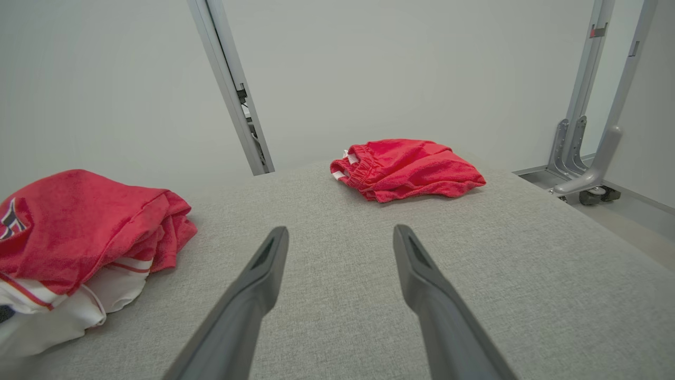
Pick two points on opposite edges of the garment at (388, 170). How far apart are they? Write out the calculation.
Actual size ≈ 18.3 cm
Opposite edges: (332, 175), (470, 164)
Apparent size = √((470 − 332)² + (175 − 164)²) = 138 px
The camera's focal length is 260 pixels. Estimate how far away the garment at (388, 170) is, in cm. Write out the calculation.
Depth = focal length × actual size ÷ apparent size = 260 × 18.3 ÷ 138 = 34.5 cm
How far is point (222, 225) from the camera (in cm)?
33.3
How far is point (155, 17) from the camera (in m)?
0.57
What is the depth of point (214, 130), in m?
0.71
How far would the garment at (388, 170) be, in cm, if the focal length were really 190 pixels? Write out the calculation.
Depth = focal length × actual size ÷ apparent size = 190 × 18.3 ÷ 138 = 25.2 cm
